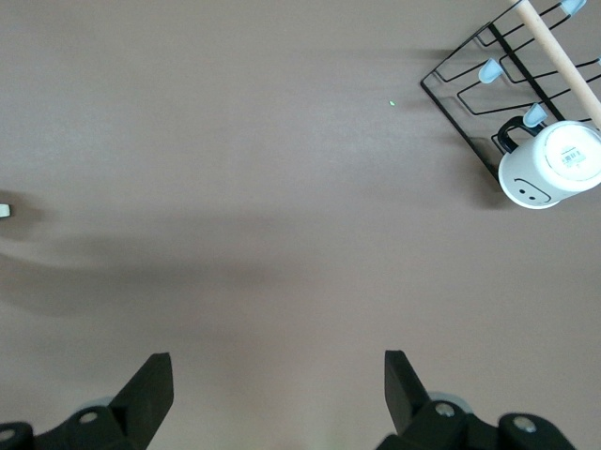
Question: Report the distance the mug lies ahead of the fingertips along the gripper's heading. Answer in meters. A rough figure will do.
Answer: 0.27 meters

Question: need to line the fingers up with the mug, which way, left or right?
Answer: Right

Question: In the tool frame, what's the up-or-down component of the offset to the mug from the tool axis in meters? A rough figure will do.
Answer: 0.10 meters up

